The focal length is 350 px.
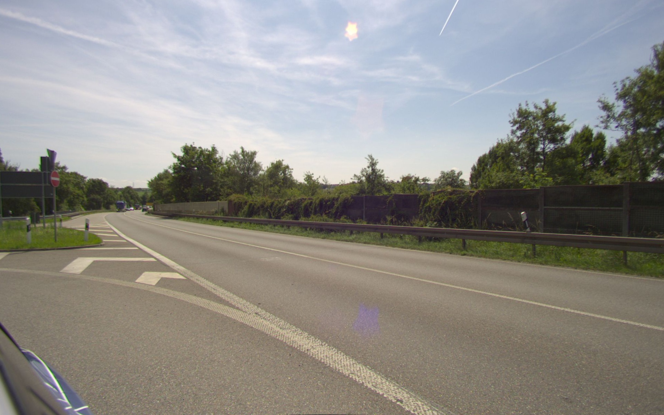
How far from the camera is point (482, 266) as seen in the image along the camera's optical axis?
8.76 m

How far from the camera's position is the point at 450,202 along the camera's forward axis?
1292cm

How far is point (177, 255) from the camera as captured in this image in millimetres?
10923

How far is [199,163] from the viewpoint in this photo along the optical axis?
4904 cm

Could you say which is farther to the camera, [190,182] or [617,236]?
[190,182]

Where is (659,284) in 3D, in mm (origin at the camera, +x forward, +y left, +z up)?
(6501, -6273, -1422)

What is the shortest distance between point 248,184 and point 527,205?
4003cm

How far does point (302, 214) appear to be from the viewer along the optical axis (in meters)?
20.8

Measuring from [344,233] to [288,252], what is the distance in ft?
18.4

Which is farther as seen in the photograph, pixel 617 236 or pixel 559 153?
pixel 559 153

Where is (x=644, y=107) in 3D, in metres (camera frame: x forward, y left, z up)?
(14.26, -13.14, 3.96)

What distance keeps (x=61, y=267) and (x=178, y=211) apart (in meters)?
42.8

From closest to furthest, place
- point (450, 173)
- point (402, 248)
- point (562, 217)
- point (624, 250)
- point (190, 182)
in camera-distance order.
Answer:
point (624, 250) → point (562, 217) → point (402, 248) → point (450, 173) → point (190, 182)

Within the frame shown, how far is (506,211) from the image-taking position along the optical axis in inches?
450

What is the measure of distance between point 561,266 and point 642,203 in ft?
8.88

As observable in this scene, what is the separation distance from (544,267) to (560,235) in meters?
1.07

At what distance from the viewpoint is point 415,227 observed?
13534mm

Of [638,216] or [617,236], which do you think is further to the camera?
[638,216]

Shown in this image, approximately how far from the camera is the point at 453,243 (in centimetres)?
1171

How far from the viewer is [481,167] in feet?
131

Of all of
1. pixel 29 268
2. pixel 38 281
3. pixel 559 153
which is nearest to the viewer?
pixel 38 281

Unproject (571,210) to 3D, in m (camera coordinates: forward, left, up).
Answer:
(9.91, -7.03, -0.11)

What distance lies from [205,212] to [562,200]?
3553 cm
